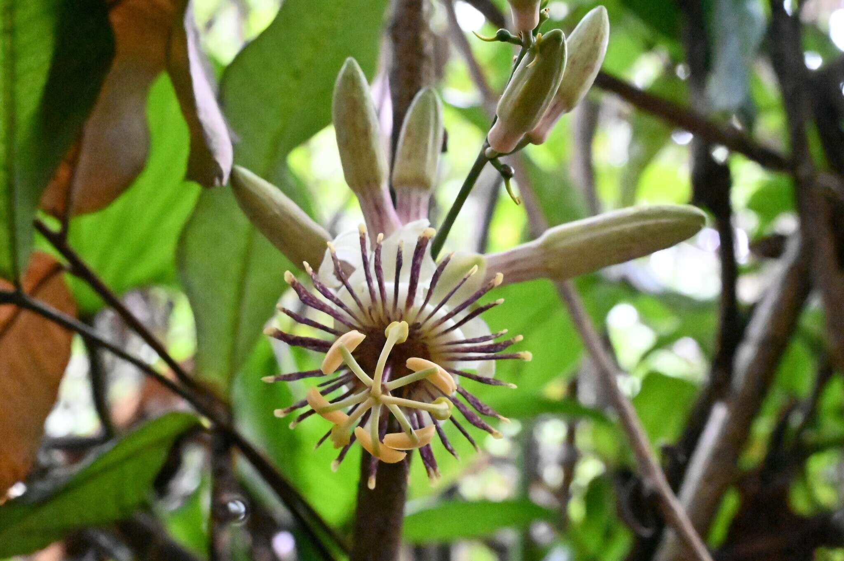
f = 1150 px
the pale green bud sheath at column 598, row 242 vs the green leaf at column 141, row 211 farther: green leaf
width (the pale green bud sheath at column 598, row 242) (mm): 9
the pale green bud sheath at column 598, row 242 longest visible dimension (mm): 38
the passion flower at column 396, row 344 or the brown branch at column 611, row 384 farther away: brown branch
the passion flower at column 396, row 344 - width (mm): 44
